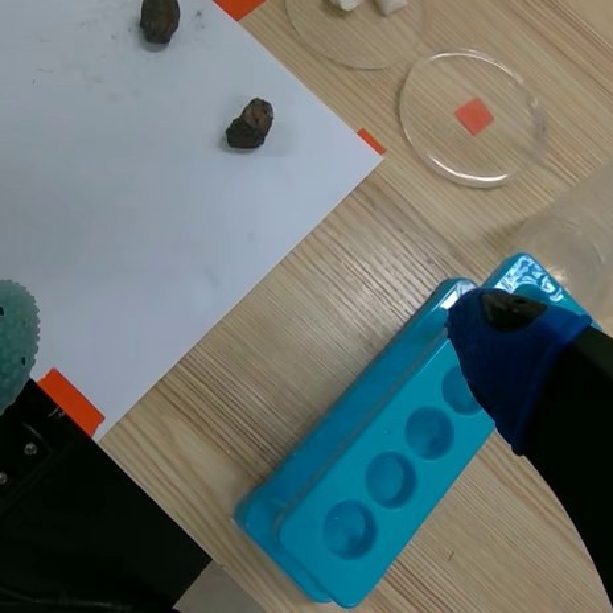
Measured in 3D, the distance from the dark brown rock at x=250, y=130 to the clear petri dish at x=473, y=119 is six inches.
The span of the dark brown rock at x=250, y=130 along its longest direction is one inch.
